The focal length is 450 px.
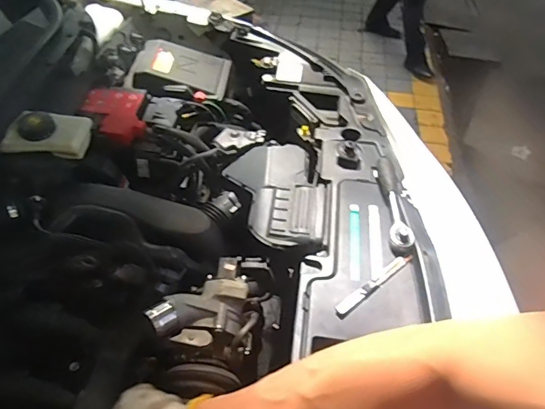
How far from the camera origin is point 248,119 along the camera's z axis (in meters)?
1.017

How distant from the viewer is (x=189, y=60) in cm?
93.6

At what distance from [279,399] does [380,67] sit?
8.332ft

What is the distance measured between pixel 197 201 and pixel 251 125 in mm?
239

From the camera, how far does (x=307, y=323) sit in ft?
1.905

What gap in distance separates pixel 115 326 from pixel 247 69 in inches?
25.68

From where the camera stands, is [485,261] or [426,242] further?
[485,261]

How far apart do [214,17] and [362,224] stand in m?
0.590

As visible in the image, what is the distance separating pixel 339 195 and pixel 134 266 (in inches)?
13.38

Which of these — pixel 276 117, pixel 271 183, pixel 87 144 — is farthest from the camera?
pixel 276 117

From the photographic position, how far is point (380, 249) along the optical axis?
0.659 meters

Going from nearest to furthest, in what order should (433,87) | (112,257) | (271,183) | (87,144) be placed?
(112,257)
(87,144)
(271,183)
(433,87)

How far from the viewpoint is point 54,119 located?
0.651 metres

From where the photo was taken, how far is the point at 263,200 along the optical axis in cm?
73.6

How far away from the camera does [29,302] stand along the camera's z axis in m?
0.577

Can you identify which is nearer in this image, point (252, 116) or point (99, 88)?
point (99, 88)

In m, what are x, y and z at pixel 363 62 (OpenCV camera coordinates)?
(0.541, -0.844, 2.666)

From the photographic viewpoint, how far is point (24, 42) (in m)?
0.766

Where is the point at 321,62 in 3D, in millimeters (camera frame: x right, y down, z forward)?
(106, -308, 973)

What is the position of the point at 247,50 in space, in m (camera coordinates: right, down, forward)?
(-0.054, -0.340, 0.981)

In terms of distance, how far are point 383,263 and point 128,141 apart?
466mm

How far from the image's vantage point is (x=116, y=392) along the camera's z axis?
1.812 feet

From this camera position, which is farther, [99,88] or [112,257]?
[99,88]
